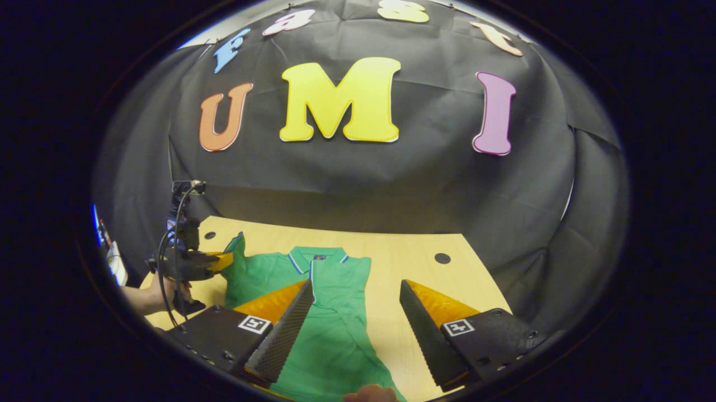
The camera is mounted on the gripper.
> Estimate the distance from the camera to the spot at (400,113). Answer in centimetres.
Approximately 40.6 cm.
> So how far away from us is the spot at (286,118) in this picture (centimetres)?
Approximately 44.4 cm.
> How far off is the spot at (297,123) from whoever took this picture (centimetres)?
Approximately 44.8 cm.
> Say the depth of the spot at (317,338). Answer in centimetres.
Approximately 25.2 cm.
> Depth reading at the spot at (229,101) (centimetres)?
Approximately 41.9 cm.
